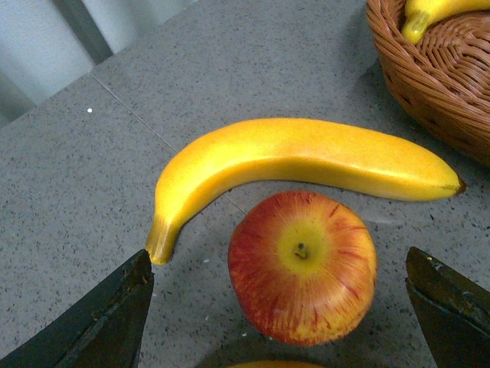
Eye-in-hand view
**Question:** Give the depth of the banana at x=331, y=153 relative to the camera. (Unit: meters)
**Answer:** Approx. 0.184 m.

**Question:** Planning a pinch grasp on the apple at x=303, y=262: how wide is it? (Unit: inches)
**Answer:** Approx. 2.4 in.

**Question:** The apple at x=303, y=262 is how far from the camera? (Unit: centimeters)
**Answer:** Approx. 12.5 cm.

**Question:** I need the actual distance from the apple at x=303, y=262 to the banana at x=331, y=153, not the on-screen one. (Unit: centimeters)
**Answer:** Approx. 8.3 cm.

